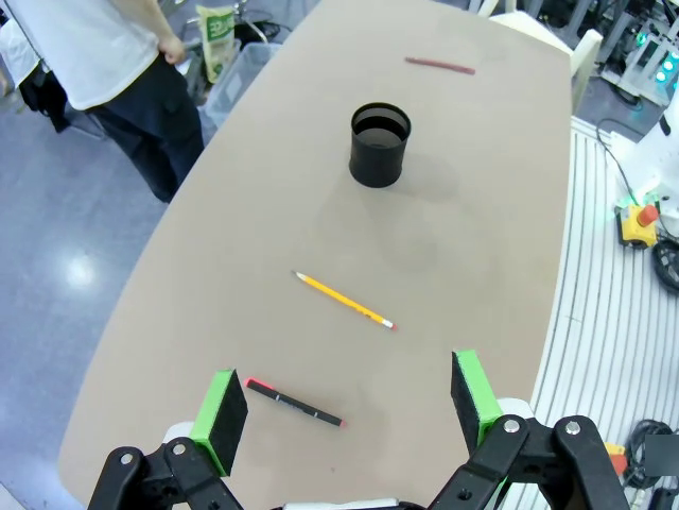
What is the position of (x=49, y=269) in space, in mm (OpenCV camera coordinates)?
(-1445, 36, 1526)

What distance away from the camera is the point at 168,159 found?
4.295 ft

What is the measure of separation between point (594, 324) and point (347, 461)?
0.536 meters

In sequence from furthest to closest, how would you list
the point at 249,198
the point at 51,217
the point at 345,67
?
the point at 51,217
the point at 345,67
the point at 249,198

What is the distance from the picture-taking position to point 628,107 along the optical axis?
76.16 inches

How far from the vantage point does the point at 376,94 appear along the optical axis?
0.646m

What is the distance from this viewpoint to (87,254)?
61.11 inches

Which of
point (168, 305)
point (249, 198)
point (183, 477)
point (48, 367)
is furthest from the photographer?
point (48, 367)

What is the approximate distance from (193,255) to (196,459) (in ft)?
1.595

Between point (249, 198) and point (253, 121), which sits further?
point (253, 121)

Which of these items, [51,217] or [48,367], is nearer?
[48,367]

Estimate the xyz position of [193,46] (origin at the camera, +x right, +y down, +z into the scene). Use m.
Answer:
(-0.807, -1.181, 1.777)

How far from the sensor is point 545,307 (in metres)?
0.508

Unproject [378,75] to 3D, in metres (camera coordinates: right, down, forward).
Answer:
(0.070, -0.348, 0.664)

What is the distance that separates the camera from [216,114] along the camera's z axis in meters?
1.624

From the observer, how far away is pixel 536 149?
608 millimetres

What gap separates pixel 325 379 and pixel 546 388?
409 mm

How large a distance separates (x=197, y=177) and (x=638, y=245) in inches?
35.07

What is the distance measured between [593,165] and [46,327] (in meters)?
2.171

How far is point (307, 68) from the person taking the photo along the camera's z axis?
2.203 feet

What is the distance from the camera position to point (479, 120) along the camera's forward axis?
62.8 cm

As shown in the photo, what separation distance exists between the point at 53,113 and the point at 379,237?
225.2 cm

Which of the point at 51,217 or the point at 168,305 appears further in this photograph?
the point at 51,217
